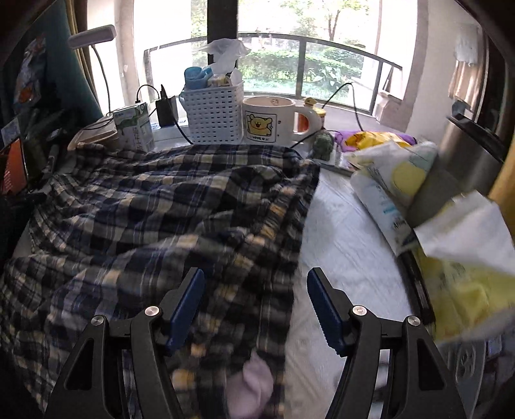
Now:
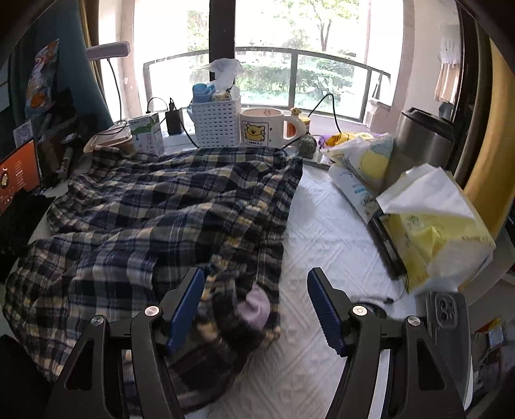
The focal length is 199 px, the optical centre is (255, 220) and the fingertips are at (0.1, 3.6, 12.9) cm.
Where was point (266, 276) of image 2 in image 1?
[270, 338]
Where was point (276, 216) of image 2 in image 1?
[285, 247]
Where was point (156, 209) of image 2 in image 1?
[132, 232]
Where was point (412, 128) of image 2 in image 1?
[459, 140]
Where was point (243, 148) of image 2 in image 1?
[244, 146]
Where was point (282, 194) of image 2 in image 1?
[294, 214]
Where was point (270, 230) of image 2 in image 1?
[277, 269]
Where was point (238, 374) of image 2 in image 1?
out of view
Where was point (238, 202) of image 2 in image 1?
[235, 232]
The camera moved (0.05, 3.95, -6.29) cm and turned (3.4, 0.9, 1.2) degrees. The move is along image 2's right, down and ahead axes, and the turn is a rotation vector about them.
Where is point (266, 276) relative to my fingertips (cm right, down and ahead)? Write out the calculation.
Match in image 1: (270, 338)
Lens distortion: too large to triangulate
Depth by eye ≈ 18.1 cm
Right of the camera = (x - centre x) · depth / focal length = (266 - 255) · 18.1 / 199 = 1.0 cm
Down from the camera = (y - centre y) · depth / focal length = (276 - 220) · 18.1 / 199 = 5.1 cm
From the fingertips = (right, down, depth) - fingertips = (1.0, 5.1, 18.1) - (0.1, 3.6, 12.9) = (0.9, 1.5, 5.2) cm
Is that point where the fingertips would close? no
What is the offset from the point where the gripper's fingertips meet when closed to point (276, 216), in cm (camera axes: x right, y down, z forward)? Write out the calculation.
Match in image 1: (285, 247)
Lens distortion: small
Corrected for the turn = (285, 247) rotated by (-3.4, -0.9, -1.2) degrees = (283, 258)
Parallax in y = 258 - 216 = 42 px
Pixels from centre = 258 - 220 = 38 px
Depth = (focal length · move down - pixels from centre · move ahead) / parallax = (199 · 3.95 - 38 · (-6.29)) / 42 = (786.05 - (-239.02)) / 42 = 1025.07 / 42 = 24.4 cm
Right of the camera = (x - centre x) · depth / focal length = (276 - 255) · 24.4 / 199 = 2.6 cm
Down from the camera = (y - centre y) · depth / focal length = (216 - 220) · 24.4 / 199 = -0.5 cm
From the fingertips = (right, down, depth) - fingertips = (2.6, -0.5, 24.4) - (0.1, 3.6, 12.9) = (2.5, -4.1, 11.5) cm
Is that point where the fingertips would close? no
